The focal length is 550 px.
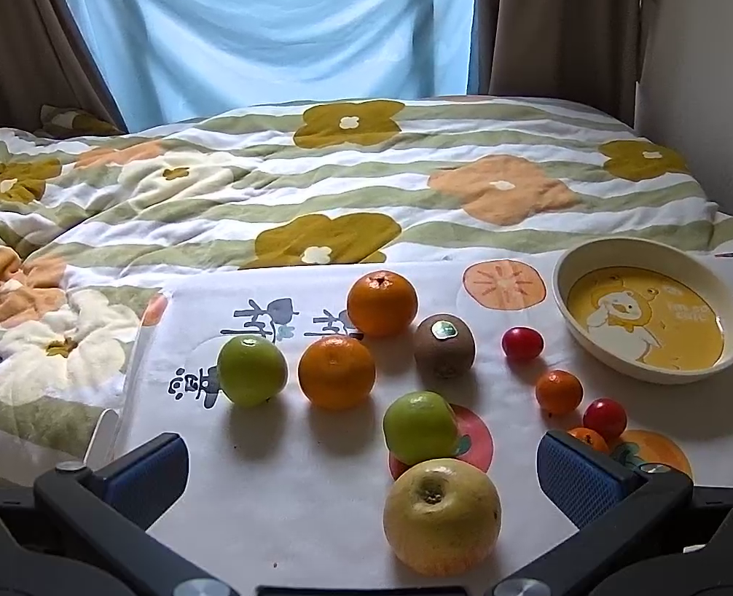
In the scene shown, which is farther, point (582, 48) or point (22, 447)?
point (582, 48)

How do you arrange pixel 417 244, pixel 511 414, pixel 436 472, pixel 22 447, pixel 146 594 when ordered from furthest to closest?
pixel 417 244
pixel 22 447
pixel 511 414
pixel 436 472
pixel 146 594

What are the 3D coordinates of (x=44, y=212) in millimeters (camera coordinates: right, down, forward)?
(-717, -196, 1053)

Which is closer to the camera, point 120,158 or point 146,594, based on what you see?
point 146,594

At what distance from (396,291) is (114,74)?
1607 mm

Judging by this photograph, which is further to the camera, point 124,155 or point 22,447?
point 124,155

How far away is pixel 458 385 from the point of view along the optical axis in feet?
1.41

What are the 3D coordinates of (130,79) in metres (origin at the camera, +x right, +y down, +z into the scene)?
(-0.788, -0.738, 1.601)

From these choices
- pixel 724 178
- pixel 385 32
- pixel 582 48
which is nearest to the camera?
pixel 724 178

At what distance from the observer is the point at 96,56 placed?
1.53 m

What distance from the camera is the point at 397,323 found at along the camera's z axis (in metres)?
0.46

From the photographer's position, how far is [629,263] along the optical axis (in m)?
0.53

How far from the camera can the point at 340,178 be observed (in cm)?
111.5

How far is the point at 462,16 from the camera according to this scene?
1581mm

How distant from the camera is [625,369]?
40.6 centimetres

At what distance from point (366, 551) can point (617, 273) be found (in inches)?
14.97

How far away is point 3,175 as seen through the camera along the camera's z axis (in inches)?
45.41

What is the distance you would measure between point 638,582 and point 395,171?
111.9 centimetres

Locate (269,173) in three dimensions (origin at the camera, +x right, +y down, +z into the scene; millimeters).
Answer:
(-215, -278, 1175)

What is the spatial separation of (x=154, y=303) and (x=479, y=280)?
1.079ft

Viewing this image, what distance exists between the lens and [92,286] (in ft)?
2.98

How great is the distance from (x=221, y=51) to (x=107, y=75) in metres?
0.41

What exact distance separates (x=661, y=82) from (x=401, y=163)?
34.72 inches
